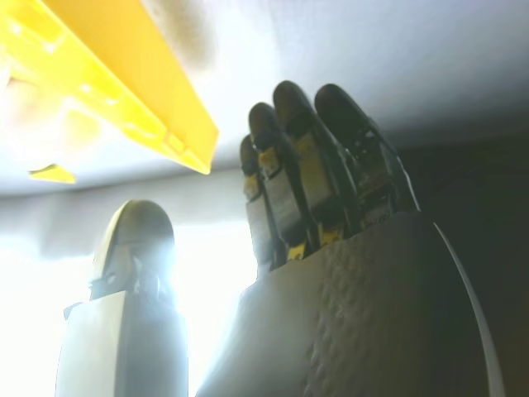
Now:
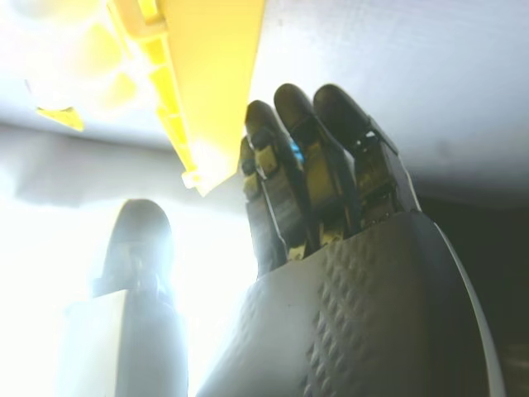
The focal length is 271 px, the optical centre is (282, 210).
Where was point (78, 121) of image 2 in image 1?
[68, 175]
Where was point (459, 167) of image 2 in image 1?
[441, 101]
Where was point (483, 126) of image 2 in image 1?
[436, 44]
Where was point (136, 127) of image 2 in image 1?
[116, 164]
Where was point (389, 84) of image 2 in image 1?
[305, 35]
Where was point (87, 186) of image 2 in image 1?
[96, 231]
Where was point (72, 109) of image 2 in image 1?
[55, 165]
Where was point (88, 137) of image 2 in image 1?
[86, 186]
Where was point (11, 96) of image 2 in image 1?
[4, 169]
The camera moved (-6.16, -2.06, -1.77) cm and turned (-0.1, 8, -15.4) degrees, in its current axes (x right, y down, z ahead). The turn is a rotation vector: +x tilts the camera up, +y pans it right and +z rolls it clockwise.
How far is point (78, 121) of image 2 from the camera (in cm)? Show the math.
In image 1: (68, 175)
Lens distortion: small
With the camera's turn undone = (68, 175) rotated by (0.1, -8, 15.4) degrees = (19, 102)
Disparity in x = 19 - 78 = -59 px
Pixels from centre = 19 - 282 = -263 px
Depth = (focal length * move right - pixels from centre * move ahead) / disparity = (271 * (-6.16) - (-263) * (-1.77)) / (-59) = (-1669.36 - 465.51) / (-59) = -2134.87 / (-59) = 36.2 cm
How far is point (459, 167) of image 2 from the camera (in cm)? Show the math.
In image 1: (441, 101)
Lens distortion: small
With the camera's turn undone = (441, 101) rotated by (0.1, -8, 15.4) degrees = (415, 146)
Disparity in x = 415 - 459 = -44 px
Pixels from centre = 415 - 282 = 133 px
Depth = (focal length * move right - pixels from centre * move ahead) / disparity = (271 * (-6.16) - 133 * (-1.77)) / (-44) = (-1669.36 - (-235.41)) / (-44) = -1433.95 / (-44) = 32.6 cm
